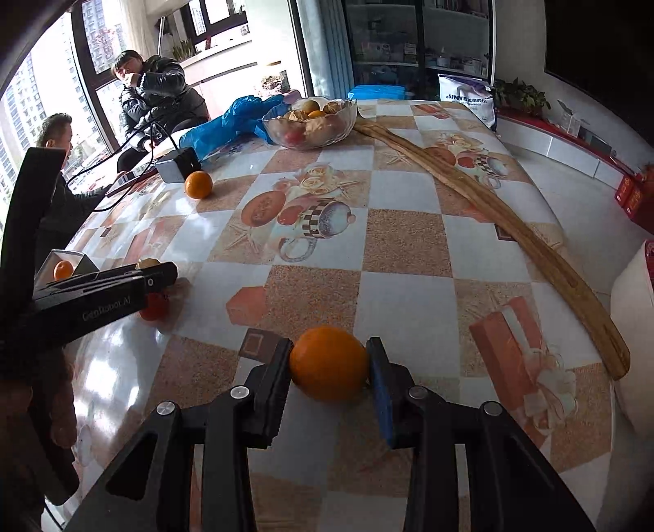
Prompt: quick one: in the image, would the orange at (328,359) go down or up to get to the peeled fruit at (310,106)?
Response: up

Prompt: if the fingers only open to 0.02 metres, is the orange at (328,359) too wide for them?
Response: yep

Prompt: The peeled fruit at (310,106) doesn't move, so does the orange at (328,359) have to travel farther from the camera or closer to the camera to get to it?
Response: farther

